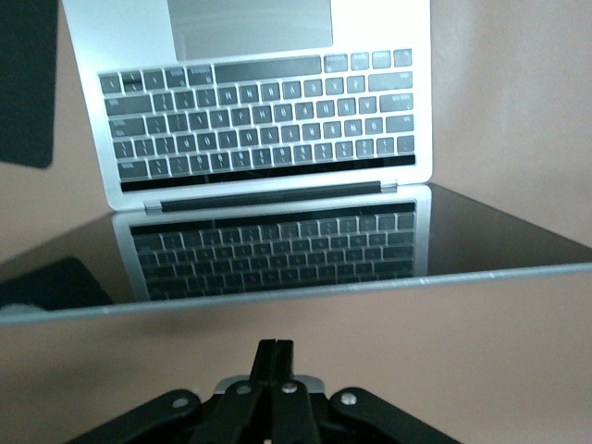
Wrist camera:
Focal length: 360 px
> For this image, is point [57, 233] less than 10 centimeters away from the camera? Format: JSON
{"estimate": false}
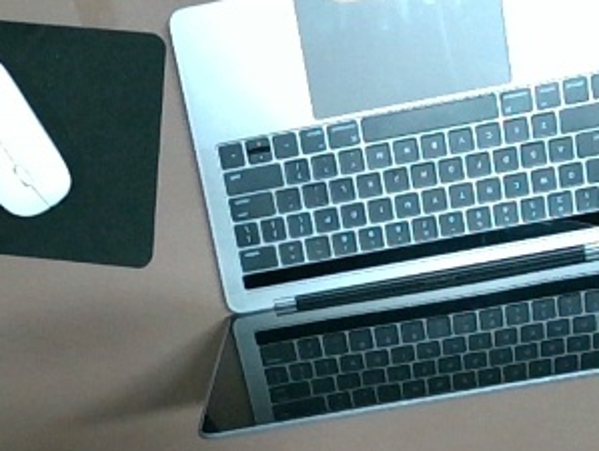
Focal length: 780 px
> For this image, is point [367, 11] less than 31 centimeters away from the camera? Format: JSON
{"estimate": false}
